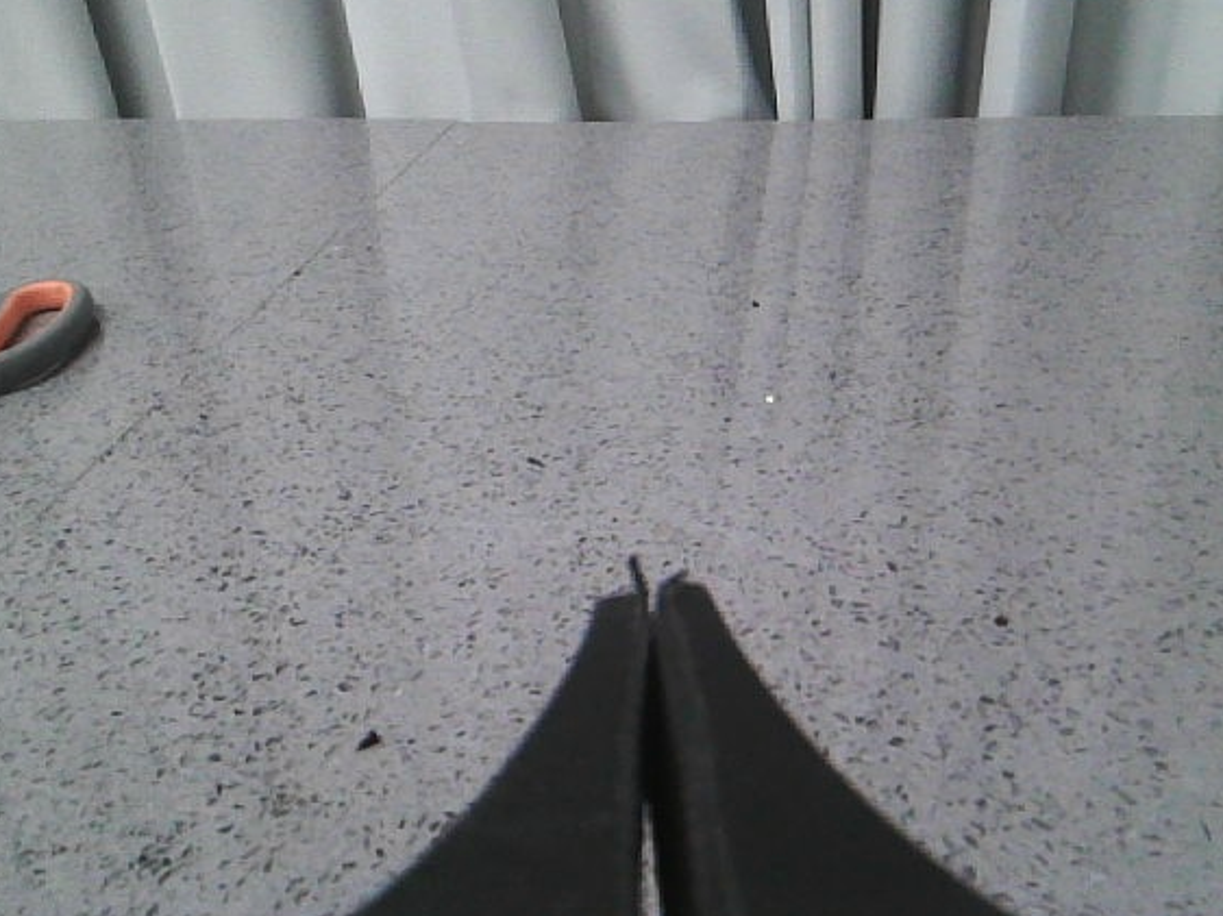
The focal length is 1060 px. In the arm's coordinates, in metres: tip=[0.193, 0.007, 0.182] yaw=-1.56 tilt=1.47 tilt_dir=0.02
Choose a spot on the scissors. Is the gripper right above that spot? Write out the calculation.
Scissors: pixel (42, 325)
Going straight down, the gripper lands: below the picture
Gap right in the picture ≈ -0.219 m
Gap up in the picture ≈ 0.262 m
Picture right, in the arm's axes = (cos(yaw), sin(yaw)) = (cos(-1.56), sin(-1.56)) = (0.011, -1.000)
Picture up, in the arm's axes = (-sin(yaw), cos(yaw)) = (1.000, 0.011)
Move = gap right * picture right + gap up * picture up = -0.219 * (0.011, -1.000) + 0.262 * (1.000, 0.011) = (0.260, 0.222) m
Target = tip + move = (0.193, 0.007) + (0.260, 0.222) = (0.453, 0.229) m
Distance to move = sqrt(0.260^2 + 0.222^2) = 0.342 m
Lined up (within 0.02 m)? 0.342 >= 0.02, so no
